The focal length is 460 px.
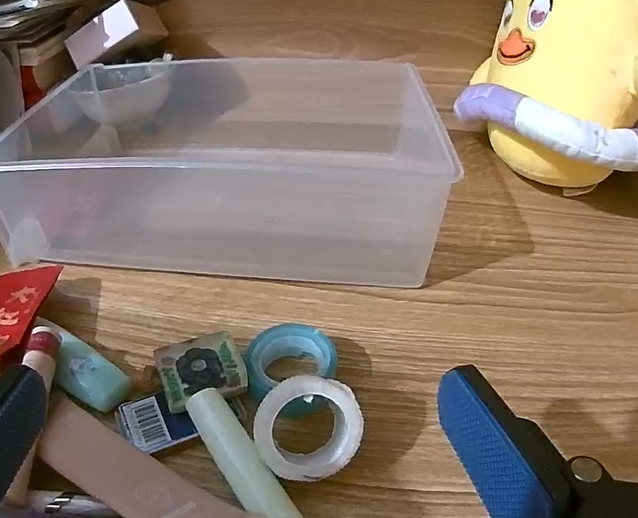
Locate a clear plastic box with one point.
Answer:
(219, 171)

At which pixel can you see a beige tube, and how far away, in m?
(160, 500), 0.137 m

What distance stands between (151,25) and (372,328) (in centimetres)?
32.9

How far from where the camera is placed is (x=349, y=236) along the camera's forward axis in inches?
8.94

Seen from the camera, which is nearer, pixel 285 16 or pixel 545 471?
pixel 545 471

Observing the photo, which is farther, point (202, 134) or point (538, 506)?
point (202, 134)

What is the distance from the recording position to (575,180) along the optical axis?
11.42 inches

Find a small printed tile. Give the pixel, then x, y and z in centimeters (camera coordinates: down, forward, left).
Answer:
(204, 370), at (4.6, 18.3, 4.6)

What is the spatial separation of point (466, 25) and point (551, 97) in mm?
159

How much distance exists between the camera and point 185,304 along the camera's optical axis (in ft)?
0.776

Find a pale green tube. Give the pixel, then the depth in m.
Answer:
[256, 462], 0.154 m

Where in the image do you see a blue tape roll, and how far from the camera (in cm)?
(288,346), 20.7 cm

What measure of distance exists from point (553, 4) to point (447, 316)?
21.5cm

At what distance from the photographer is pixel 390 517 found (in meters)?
0.156

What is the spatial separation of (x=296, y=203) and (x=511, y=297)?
132mm

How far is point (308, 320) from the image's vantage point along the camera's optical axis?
23.1 cm

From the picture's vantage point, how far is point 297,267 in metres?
0.243

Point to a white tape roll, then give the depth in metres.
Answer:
[309,425], 0.186 metres

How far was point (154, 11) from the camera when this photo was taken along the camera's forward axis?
379 millimetres

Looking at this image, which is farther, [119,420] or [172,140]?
[172,140]

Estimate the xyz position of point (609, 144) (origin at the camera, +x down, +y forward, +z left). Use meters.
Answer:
(-0.066, 0.238, -0.181)

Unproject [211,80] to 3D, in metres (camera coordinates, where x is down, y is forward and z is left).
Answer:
(-0.134, 0.324, 0.078)

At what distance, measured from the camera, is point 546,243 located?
0.281 meters
